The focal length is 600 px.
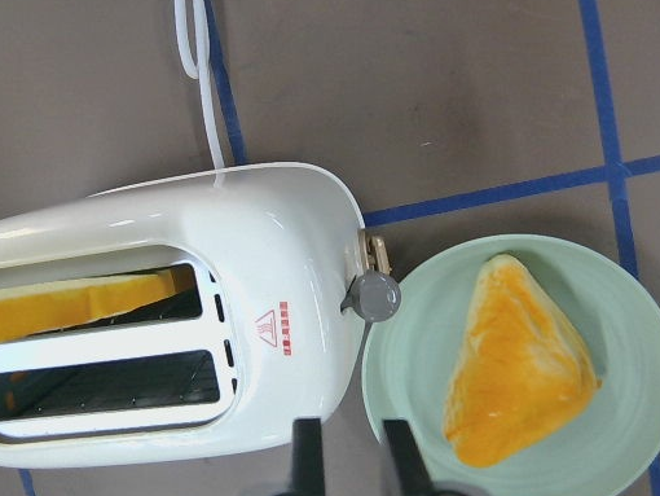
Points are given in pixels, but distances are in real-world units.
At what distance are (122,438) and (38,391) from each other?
7.3cm

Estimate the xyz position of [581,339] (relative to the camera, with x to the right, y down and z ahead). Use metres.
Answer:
(0.163, 0.059, 0.394)

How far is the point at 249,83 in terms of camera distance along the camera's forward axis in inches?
16.03

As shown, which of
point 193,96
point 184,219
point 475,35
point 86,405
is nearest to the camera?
point 184,219

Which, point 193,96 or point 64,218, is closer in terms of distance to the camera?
point 64,218

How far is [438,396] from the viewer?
0.431 meters

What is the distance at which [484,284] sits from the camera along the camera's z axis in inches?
15.16

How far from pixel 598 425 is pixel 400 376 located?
0.136 meters

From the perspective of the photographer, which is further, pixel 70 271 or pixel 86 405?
pixel 86 405

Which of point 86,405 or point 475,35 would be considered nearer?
point 86,405

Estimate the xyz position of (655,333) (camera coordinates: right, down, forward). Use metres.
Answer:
(0.205, 0.054, 0.385)

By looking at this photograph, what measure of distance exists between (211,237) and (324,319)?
0.061 meters

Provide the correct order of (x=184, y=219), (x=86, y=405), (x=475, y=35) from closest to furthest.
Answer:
1. (x=184, y=219)
2. (x=86, y=405)
3. (x=475, y=35)

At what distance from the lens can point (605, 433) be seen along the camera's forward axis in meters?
0.413

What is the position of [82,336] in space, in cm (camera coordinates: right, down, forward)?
(-12.0, 4.3, 28.7)

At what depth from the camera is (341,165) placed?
0.410 meters

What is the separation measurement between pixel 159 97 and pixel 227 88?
0.164ft

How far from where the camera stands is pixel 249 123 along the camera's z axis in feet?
1.354

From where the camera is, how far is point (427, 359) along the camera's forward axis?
0.426 m

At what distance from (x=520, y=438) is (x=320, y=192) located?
21.1cm

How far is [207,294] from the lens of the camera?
27.3 cm

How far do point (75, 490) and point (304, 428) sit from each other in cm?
43.2

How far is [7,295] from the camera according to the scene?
21.8cm
